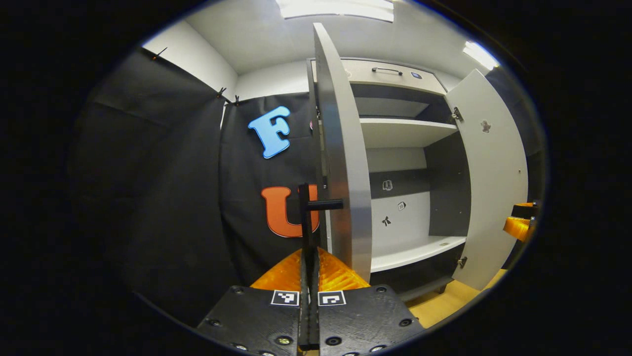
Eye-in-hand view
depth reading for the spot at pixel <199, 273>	42 cm
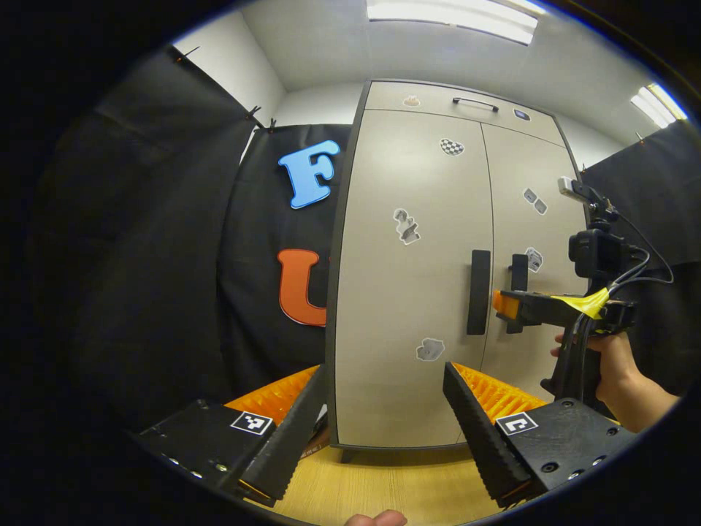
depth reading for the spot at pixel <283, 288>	81 cm
